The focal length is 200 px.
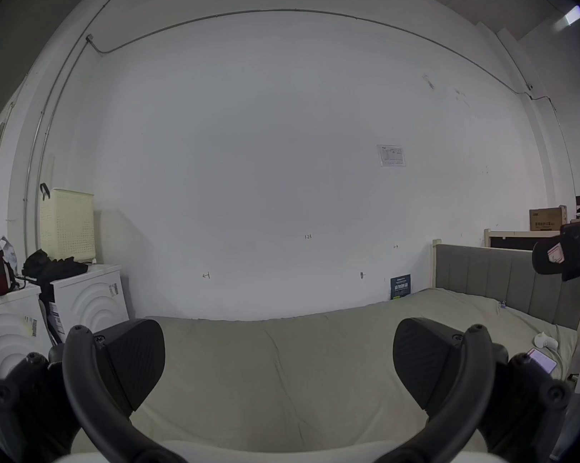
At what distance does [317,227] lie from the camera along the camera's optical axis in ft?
4.027

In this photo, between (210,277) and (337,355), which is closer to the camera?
(337,355)

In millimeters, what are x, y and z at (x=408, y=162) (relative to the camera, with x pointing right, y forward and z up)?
(878, 1277, 496)

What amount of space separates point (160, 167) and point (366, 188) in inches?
54.98

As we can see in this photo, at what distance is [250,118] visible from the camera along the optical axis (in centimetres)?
119.4

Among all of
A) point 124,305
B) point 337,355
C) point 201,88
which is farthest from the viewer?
point 201,88

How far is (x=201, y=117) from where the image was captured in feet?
3.843

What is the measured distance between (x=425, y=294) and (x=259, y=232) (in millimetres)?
1175

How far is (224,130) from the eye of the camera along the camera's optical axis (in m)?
1.184

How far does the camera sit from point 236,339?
0.876 m

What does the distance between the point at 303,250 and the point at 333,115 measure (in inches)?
36.93

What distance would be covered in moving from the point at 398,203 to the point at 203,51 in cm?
200.3

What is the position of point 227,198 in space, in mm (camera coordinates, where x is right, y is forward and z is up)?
(-381, 1188, 201)

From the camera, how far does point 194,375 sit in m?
0.569

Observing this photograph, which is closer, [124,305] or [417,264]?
[124,305]

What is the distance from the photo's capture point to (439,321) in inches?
29.81

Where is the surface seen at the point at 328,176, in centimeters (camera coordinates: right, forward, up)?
(24.2, 123.1, 34.3)

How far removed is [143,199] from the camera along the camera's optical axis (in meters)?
1.140

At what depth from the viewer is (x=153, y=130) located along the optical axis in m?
1.140

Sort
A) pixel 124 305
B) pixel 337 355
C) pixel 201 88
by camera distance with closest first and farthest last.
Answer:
pixel 337 355
pixel 124 305
pixel 201 88

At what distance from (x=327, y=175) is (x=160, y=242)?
116.6cm

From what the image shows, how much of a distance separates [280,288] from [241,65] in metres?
1.658
